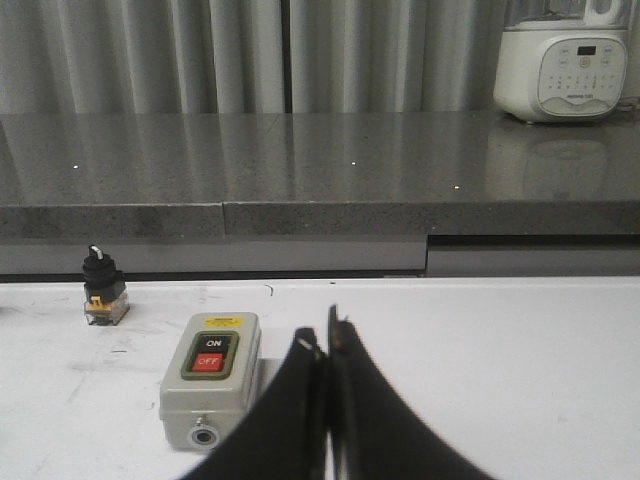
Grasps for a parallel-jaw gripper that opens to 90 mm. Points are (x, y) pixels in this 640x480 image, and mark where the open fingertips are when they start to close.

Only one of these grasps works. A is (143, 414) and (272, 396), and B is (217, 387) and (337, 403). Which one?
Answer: A

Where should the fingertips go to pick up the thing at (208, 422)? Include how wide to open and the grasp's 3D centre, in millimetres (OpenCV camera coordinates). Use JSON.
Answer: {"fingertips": [[154, 389], [272, 404]], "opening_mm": 88, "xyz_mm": [-74, 119, 349]}

